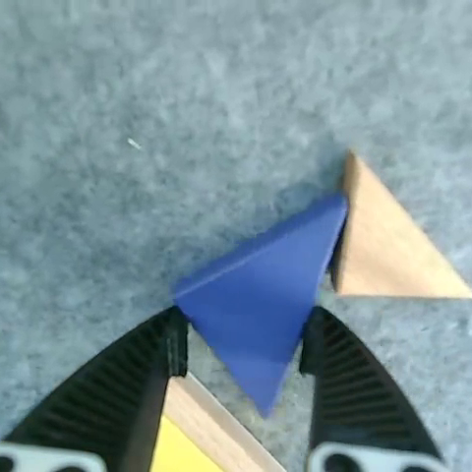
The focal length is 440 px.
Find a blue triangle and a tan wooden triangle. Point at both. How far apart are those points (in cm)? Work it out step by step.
Blue triangle: at (248, 302), depth ≈ 10.7 cm
Tan wooden triangle: at (387, 258), depth ≈ 10.2 cm
Offset in the image plane ≈ 3.3 cm
Depth offset = 10.7 − 10.2 = 0.5 cm
Total distance = √(offset in the image plane² + depth offset²) = √(3.3² + 0.5²) = 3.3 cm
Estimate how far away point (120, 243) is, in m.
0.11
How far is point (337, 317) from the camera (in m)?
0.12
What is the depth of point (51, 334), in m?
0.12
